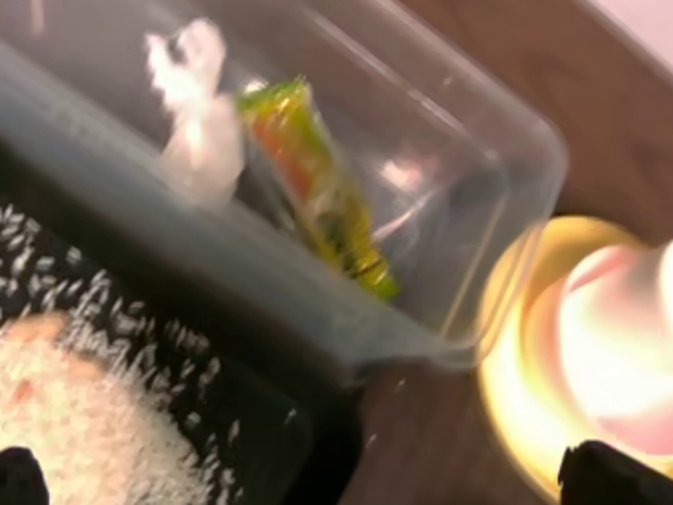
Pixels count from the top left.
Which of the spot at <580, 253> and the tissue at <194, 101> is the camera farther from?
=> the spot at <580, 253>
